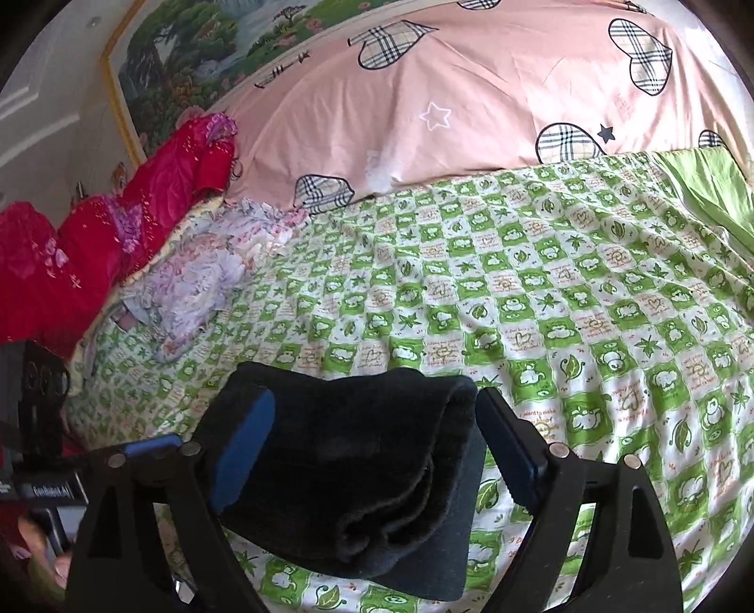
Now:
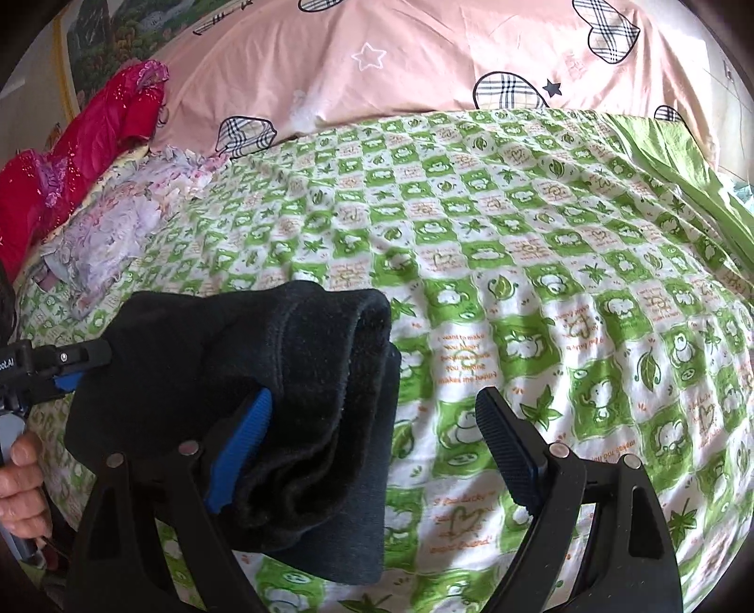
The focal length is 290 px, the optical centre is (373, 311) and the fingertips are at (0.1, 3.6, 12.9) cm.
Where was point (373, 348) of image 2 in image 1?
[462, 420]
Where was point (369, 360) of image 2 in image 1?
[458, 429]
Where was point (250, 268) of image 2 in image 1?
[349, 338]
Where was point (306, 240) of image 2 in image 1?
[400, 314]
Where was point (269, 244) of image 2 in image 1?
[365, 315]
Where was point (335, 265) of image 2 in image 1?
[430, 342]
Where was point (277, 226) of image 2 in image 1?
[370, 296]
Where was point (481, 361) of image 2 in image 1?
[552, 432]
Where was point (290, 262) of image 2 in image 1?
[389, 337]
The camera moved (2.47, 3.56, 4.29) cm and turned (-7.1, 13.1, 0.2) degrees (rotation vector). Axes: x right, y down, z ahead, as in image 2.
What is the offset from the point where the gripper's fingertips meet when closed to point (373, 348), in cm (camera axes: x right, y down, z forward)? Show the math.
In image 1: (462, 420)
Lens distortion: too large to triangulate
Estimated depth ≈ 14.0 cm
Right of the camera = (x - centre x) × depth / focal length = (373 - 373) × 14.0 / 290 = 0.0 cm
Down from the camera = (y - centre y) × depth / focal length = (348 - 311) × 14.0 / 290 = 1.8 cm
From the fingertips = (right, down, depth) - fingertips = (0.0, 1.8, 14.0) - (0.1, 3.6, 12.9) = (-0.1, -1.8, 1.1) cm
Would the fingertips close on that exact spot? no
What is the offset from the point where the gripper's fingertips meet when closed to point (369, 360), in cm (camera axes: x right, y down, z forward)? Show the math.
In image 1: (458, 429)
Lens distortion: too large to triangulate
Estimated depth ≈ 13.6 cm
Right of the camera = (x - centre x) × depth / focal length = (369 - 373) × 13.6 / 290 = -0.2 cm
Down from the camera = (y - centre y) × depth / focal length = (360 - 311) × 13.6 / 290 = 2.3 cm
From the fingertips = (right, down, depth) - fingertips = (-0.2, 2.3, 13.6) - (0.1, 3.6, 12.9) = (-0.3, -1.3, 0.7) cm
Would the fingertips close on that exact spot? maybe
